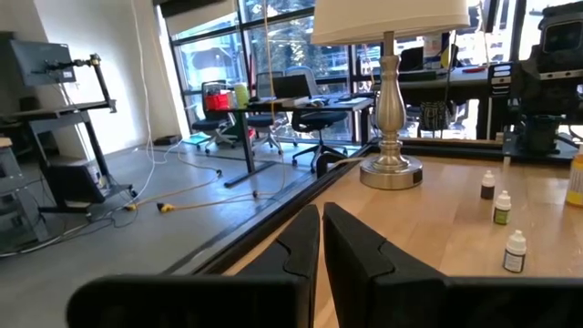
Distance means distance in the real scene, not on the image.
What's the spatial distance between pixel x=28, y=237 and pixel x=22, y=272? About 54.1 centimeters.
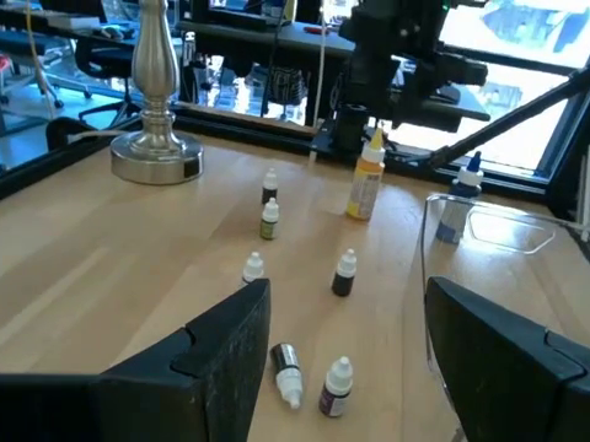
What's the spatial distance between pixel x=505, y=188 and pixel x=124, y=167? About 60.5 centimeters.
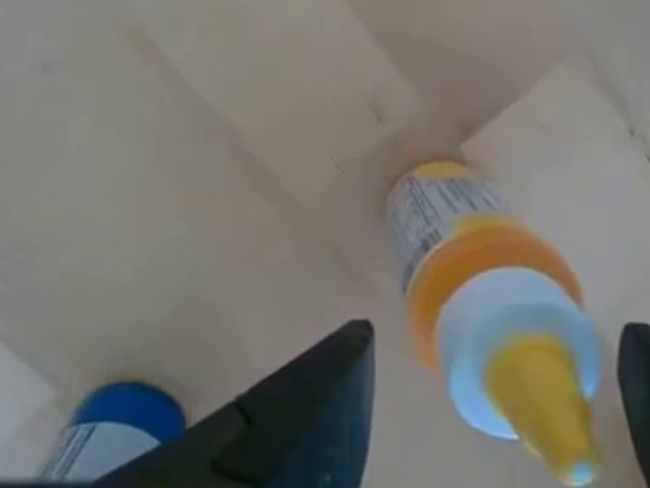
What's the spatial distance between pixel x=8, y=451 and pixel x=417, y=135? About 16.4 centimeters.
